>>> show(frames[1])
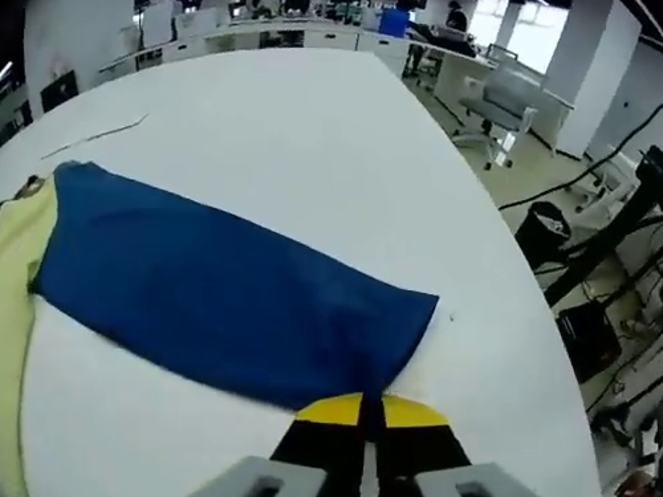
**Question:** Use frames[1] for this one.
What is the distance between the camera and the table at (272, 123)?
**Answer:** 30.6 cm

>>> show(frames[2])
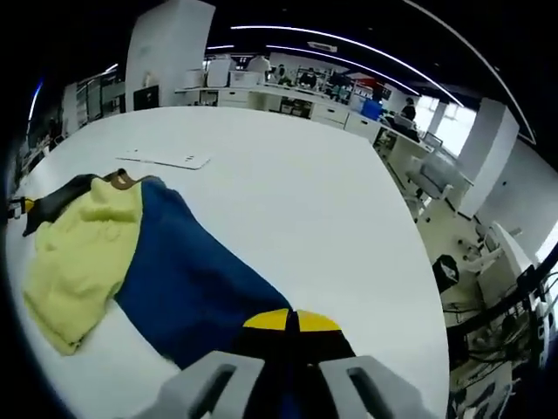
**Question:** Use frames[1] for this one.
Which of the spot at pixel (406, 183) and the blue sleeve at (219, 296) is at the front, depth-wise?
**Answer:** the blue sleeve at (219, 296)

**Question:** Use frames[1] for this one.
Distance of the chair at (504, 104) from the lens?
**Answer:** 173.0 cm

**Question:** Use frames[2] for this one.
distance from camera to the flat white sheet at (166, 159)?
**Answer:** 31.3 cm

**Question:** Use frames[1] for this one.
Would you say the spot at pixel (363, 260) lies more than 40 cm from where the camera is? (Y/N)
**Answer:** N

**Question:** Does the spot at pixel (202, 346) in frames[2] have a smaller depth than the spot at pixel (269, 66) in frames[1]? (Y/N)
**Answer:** Y

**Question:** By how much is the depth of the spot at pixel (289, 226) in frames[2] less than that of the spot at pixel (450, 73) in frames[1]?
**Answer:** 214.0 cm

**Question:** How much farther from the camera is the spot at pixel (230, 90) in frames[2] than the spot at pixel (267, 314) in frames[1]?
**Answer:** 146.1 cm

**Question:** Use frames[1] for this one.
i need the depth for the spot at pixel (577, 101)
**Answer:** 203.7 cm

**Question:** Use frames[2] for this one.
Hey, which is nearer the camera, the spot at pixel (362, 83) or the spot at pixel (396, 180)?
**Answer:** the spot at pixel (396, 180)

